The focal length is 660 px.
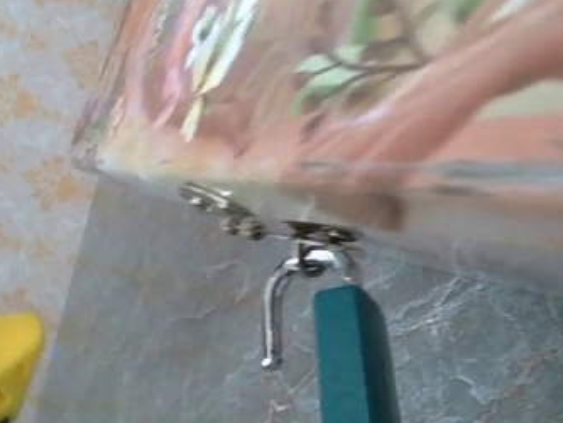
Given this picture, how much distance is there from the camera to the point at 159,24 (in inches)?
6.62

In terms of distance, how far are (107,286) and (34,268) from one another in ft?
0.70

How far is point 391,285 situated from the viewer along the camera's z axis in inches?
7.72

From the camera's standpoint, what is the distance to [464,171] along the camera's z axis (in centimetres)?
5.3

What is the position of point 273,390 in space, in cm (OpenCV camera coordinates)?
(-0.3, 6.5, 24.0)

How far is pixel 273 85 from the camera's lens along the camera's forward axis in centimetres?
9.0

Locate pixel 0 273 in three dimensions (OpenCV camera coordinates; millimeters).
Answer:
(-270, 62, 681)

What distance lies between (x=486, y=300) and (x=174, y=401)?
20.5 centimetres

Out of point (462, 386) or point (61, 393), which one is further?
point (61, 393)

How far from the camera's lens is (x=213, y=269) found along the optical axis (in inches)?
13.01

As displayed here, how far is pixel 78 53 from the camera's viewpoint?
771mm

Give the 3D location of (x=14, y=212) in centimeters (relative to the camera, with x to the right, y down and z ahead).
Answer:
(-26.2, 0.3, 70.0)

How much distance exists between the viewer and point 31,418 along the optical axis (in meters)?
0.66

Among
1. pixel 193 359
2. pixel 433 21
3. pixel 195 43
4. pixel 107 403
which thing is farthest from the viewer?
pixel 107 403

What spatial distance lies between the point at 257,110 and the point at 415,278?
10.9 centimetres

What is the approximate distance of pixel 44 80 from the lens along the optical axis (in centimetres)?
74.7

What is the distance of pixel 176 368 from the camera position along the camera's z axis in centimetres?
33.4

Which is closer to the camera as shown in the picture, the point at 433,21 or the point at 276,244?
the point at 433,21

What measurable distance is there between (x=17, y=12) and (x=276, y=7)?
72.6 cm

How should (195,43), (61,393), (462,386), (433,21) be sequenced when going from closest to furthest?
(433,21) < (195,43) < (462,386) < (61,393)

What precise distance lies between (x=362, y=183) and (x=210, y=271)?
0.28m

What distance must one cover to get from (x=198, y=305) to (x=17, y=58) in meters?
0.51
